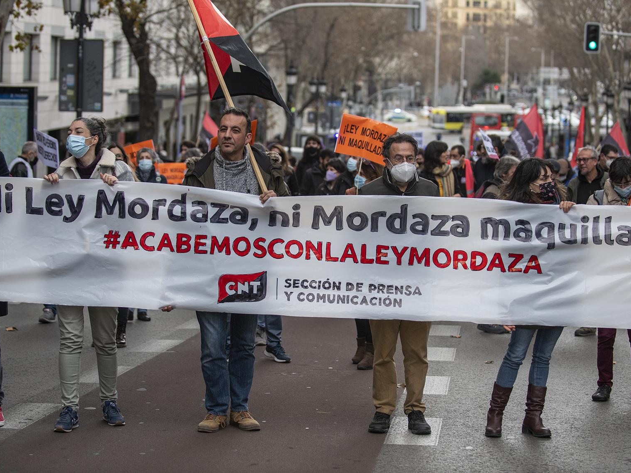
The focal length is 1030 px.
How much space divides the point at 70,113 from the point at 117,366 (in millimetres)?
25275

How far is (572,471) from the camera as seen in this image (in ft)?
18.5

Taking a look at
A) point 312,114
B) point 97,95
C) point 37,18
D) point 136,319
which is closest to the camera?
point 136,319

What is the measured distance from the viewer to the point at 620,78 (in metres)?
53.8

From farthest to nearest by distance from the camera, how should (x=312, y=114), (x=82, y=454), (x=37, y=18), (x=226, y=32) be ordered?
(x=312, y=114), (x=37, y=18), (x=226, y=32), (x=82, y=454)

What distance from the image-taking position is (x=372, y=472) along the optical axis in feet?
18.3

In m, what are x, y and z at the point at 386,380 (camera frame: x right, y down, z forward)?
(0.44, 0.90, 6.40)

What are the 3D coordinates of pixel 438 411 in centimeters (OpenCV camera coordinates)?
(83, 119, 694)

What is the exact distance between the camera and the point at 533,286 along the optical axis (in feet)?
21.2

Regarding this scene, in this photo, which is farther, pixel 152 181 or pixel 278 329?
pixel 152 181

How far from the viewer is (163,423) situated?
6561 millimetres

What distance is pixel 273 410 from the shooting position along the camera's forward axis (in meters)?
6.95

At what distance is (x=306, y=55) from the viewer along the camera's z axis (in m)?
51.2

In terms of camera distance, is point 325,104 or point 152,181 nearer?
point 152,181

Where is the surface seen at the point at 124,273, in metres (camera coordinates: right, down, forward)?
(-1.24, 0.24, 6.66)

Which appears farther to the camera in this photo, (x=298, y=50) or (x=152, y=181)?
(x=298, y=50)

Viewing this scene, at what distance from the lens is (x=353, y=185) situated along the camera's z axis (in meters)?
10.5

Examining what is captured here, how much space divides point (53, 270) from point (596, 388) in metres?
4.06

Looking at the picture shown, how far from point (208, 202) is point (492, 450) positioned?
233 centimetres

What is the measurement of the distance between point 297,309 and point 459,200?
1.24 m

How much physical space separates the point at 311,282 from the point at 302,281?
0.18ft

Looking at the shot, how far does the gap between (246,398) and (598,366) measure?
8.68ft

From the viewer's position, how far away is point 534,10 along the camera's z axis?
68.2m
